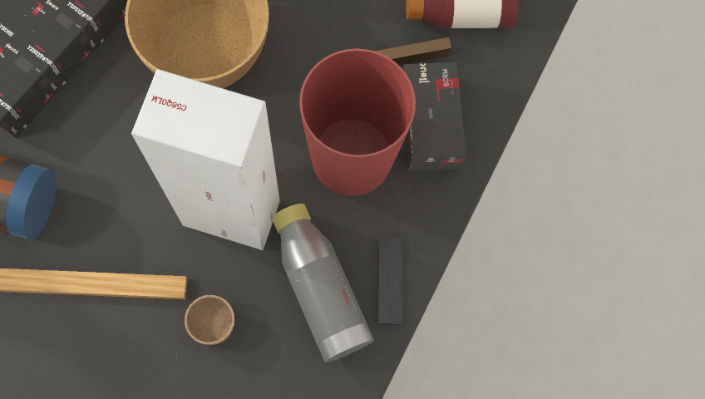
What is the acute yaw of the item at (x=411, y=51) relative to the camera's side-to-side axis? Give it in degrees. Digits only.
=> 12
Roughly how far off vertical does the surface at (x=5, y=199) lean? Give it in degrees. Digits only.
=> 72
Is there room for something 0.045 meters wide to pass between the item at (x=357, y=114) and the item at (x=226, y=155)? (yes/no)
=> No.
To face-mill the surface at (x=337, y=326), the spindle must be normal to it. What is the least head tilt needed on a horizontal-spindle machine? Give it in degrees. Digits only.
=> 83
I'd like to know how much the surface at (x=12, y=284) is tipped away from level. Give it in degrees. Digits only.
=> 0
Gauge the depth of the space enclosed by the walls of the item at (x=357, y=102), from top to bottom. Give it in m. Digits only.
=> 0.128
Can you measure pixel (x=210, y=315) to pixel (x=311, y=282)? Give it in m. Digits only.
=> 0.094
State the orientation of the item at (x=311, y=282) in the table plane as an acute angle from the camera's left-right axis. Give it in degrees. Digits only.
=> 66
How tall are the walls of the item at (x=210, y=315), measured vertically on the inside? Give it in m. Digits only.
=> 0.018
